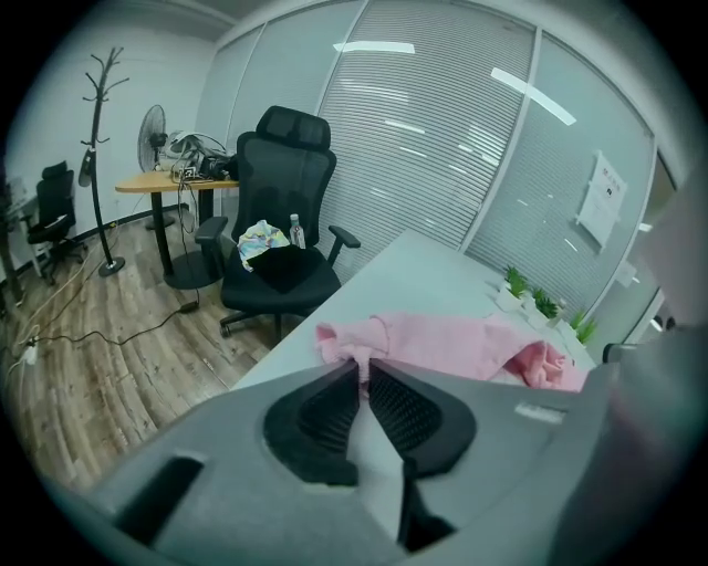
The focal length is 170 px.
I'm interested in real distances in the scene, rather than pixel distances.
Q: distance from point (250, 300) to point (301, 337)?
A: 523 mm
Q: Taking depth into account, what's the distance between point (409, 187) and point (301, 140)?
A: 601 mm
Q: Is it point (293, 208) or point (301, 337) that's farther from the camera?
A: point (293, 208)
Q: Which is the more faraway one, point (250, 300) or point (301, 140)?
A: point (301, 140)
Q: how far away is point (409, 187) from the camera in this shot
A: 795 mm
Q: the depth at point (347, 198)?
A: 942 mm
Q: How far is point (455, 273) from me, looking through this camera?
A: 436 mm
